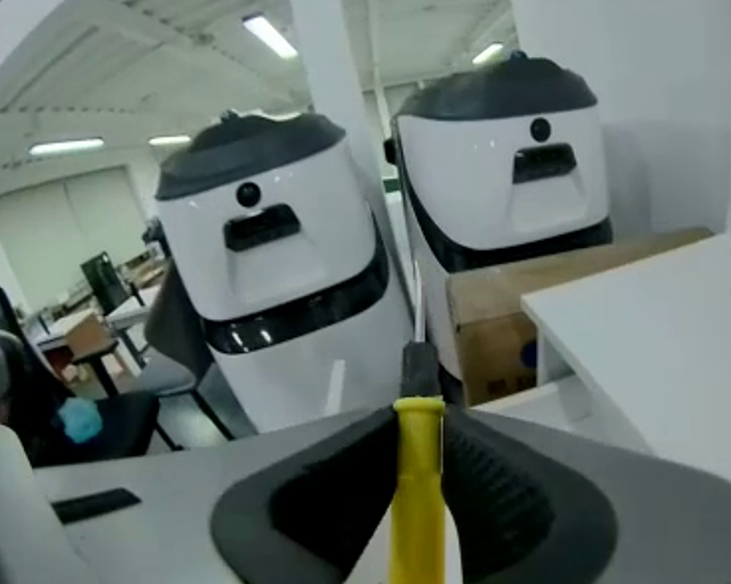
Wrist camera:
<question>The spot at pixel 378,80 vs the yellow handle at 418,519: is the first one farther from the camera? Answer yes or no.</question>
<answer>Yes.</answer>
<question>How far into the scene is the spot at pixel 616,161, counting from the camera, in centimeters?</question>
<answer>I'd say 70.2 centimeters.</answer>
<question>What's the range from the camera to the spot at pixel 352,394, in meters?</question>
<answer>Roughly 0.880 meters from the viewpoint.</answer>
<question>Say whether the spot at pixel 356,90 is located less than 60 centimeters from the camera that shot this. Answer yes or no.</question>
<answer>No.</answer>
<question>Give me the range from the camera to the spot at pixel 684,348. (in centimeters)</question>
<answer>It's 16.7 centimeters away.</answer>
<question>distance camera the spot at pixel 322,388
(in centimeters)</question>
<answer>It's about 85.9 centimeters away.</answer>
